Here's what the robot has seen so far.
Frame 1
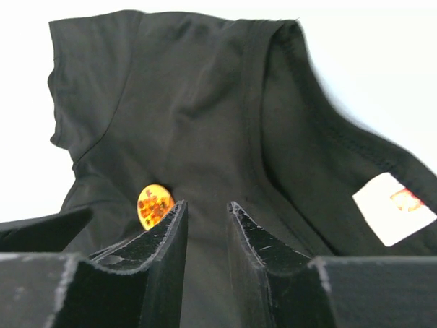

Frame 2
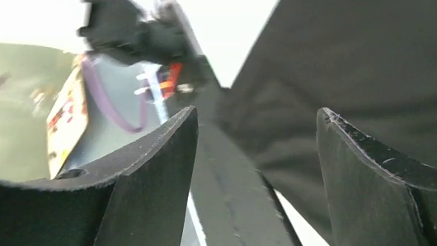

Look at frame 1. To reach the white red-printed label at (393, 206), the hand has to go right.
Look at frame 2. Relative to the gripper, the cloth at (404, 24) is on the right.
